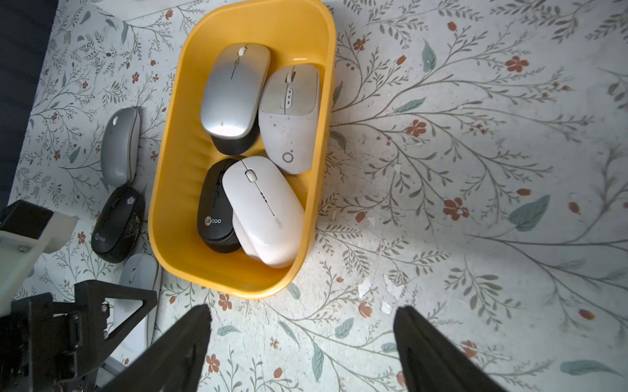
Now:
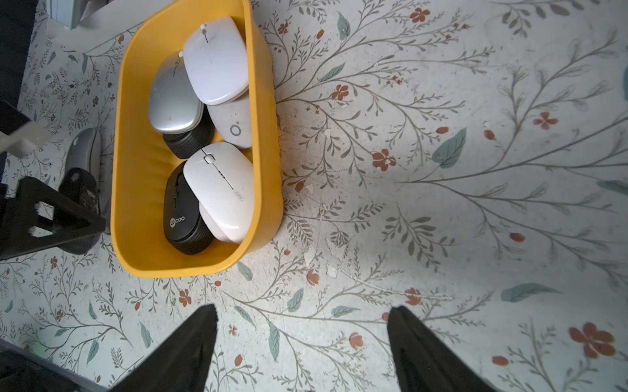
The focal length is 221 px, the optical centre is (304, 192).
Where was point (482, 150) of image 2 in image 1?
[564, 222]
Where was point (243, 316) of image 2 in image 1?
[287, 332]
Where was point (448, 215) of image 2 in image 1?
[517, 278]
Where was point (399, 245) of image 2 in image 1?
[461, 297]
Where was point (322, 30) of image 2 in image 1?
[404, 57]
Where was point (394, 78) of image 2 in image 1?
[479, 127]
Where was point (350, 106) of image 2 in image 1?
[425, 145]
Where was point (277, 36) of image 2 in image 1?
[351, 51]
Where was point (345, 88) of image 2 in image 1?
[423, 125]
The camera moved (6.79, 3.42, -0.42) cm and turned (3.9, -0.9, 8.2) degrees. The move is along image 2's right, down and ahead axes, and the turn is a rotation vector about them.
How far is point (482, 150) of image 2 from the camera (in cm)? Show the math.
Match in image 1: (564, 222)
Lens distortion: small
With the camera's turn undone = (564, 222) rotated by (-3.9, 0.9, -8.2) degrees = (577, 199)
Shift in x = 577 - 482 = 95 px
Pixels from centre = 577 - 304 = 273 px
Depth = (focal length × move right - pixels from centre × move ahead) / shift = (221 × 6.79 - 273 × (-0.42)) / 95 = (1500.59 - (-114.66)) / 95 = 1615.25 / 95 = 17.0 cm
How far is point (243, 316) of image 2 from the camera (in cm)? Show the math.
Match in image 1: (287, 332)
Lens distortion: small, but non-square pixels can throw off triangulation
Estimated depth ≈ 22.1 cm
